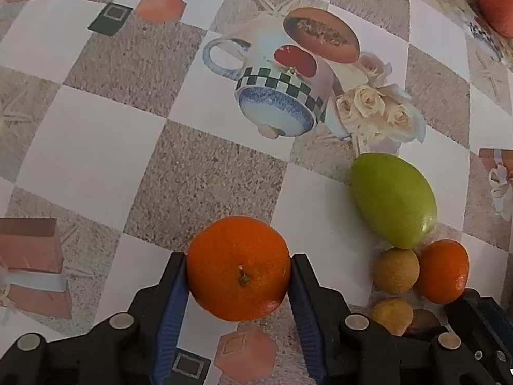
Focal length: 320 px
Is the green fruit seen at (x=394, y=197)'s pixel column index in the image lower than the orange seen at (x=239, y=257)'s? no
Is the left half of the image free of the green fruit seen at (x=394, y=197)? yes
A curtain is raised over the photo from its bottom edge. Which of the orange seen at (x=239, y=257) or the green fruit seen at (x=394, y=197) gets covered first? the orange
